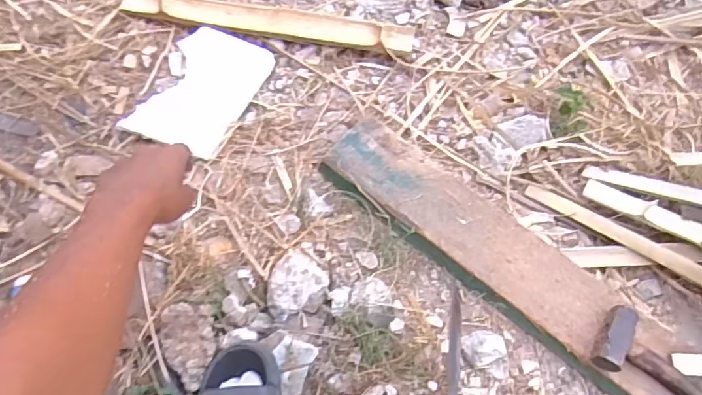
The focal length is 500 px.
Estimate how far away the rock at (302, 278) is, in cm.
69.2
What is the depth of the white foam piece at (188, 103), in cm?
86.8
